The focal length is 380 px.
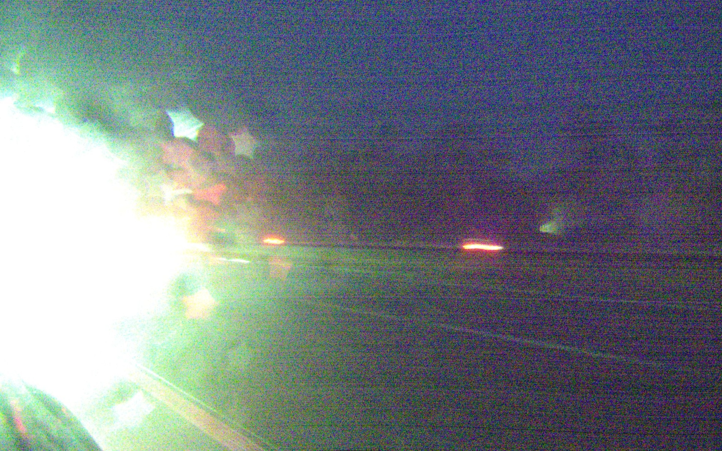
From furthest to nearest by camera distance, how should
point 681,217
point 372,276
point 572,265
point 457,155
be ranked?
1. point 457,155
2. point 681,217
3. point 372,276
4. point 572,265

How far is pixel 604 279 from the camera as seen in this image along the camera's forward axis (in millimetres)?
8384

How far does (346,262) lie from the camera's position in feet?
44.2

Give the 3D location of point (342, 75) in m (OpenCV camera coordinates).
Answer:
(-0.04, -0.46, 1.20)

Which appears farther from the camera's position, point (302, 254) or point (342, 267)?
point (302, 254)

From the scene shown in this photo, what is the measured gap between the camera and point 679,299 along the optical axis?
731 cm

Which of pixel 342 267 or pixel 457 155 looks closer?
pixel 342 267

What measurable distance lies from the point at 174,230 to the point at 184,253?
3301 centimetres

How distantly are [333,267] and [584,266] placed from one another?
313 inches

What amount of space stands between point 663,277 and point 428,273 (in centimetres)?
543

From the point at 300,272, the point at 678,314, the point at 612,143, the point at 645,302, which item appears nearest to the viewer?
the point at 678,314

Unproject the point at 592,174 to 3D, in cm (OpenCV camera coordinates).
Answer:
(2858, -584, 4518)

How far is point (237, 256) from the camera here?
18276 mm

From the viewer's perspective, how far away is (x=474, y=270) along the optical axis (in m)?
10.3

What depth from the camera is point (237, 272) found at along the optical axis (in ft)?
45.3

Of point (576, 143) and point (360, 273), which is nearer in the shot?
point (360, 273)

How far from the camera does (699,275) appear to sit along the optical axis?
291 inches

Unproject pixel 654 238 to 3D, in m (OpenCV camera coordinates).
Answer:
(30.27, 1.45, 38.04)

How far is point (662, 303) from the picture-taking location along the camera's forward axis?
23.5 feet

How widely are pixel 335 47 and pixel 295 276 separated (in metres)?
11.3

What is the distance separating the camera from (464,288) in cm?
989

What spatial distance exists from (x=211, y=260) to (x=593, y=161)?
4517cm

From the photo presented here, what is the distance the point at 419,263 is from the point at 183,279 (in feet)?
24.3
